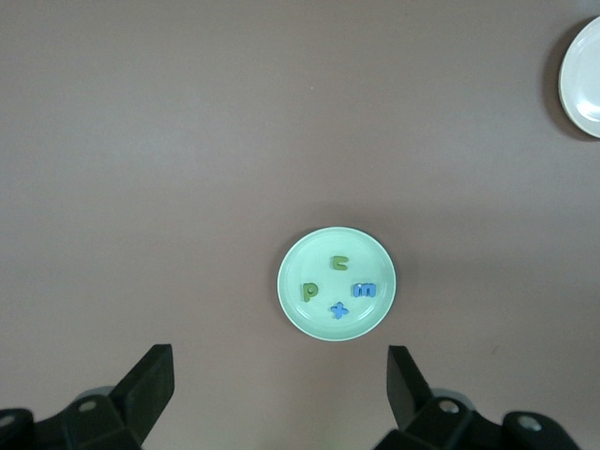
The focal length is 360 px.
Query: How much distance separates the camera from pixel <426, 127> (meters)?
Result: 0.603 meters.
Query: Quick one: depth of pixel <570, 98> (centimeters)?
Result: 58.9 centimeters.
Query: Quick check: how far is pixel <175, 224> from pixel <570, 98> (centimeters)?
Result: 68.6 centimeters.
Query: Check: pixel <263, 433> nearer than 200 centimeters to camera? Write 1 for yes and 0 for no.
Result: 1
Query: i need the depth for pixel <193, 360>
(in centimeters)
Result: 65.5 centimeters.
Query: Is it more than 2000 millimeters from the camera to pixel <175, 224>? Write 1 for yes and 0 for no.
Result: 0
